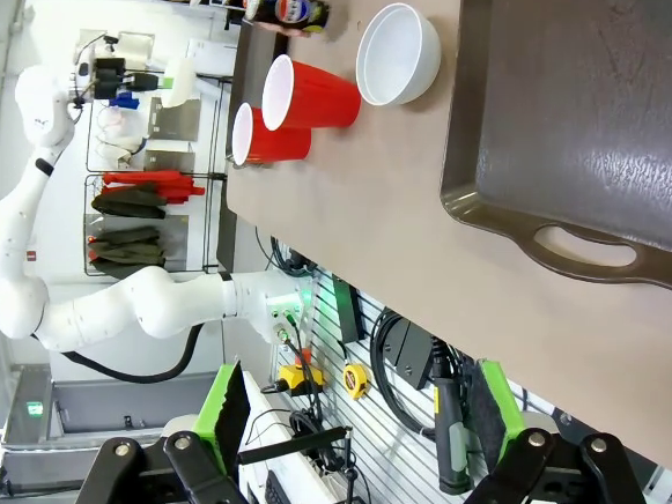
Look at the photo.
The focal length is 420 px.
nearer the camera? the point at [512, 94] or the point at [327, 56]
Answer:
the point at [512, 94]
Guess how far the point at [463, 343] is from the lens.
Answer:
38.0 cm
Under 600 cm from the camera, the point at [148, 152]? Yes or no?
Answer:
yes
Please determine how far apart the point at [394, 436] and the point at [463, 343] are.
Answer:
40.7 cm
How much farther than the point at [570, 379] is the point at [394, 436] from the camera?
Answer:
42.8 cm
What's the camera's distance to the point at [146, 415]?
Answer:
458.3 cm
